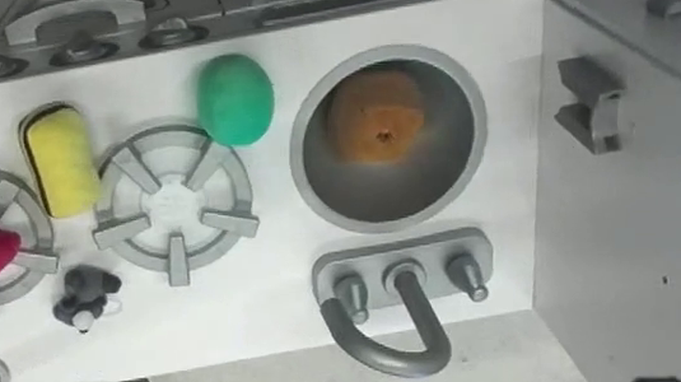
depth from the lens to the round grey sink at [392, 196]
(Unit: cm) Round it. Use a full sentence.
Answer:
Looking through the camera, the round grey sink at [392, 196] is about 82 cm away.
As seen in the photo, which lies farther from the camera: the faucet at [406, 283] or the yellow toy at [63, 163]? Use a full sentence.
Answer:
From the camera's viewpoint, the farther of the faucet at [406, 283] and the yellow toy at [63, 163] is the faucet.
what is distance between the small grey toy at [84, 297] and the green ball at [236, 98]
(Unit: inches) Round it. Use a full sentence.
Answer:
The real-world distance between the small grey toy at [84, 297] and the green ball at [236, 98] is approximately 9 in.
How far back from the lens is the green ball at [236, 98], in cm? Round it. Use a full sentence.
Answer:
From where the picture was taken, the green ball at [236, 98] is about 72 cm away.
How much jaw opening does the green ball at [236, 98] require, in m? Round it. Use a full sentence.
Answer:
To fit around the green ball at [236, 98], the fingers should spread 0.06 m.
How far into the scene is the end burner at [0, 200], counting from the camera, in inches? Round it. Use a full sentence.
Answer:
The depth of the end burner at [0, 200] is 30 in.
